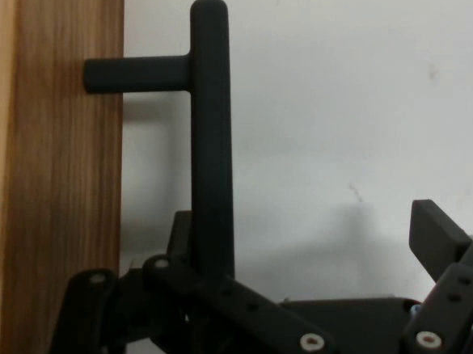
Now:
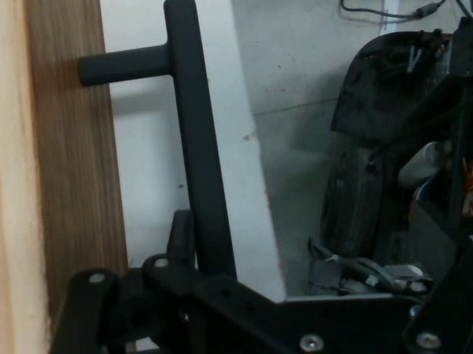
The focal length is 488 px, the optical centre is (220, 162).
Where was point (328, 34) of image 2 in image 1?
out of view
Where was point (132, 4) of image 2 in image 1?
out of view
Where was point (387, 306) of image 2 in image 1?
on the gripper
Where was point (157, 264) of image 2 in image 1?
on the gripper
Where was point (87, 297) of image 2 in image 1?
on the gripper
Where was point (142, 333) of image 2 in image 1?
on the gripper
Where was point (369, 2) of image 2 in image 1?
out of view
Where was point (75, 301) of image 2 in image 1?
on the gripper
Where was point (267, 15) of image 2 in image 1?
out of view
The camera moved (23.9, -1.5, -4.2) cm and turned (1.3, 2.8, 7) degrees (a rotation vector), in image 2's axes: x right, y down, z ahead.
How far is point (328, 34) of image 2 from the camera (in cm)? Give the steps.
In image 1: out of view, so can't triangulate
Estimated depth: about 73.1 cm
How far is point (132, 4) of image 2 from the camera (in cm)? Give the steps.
In image 1: out of view, so can't triangulate
Estimated depth: about 29.4 cm
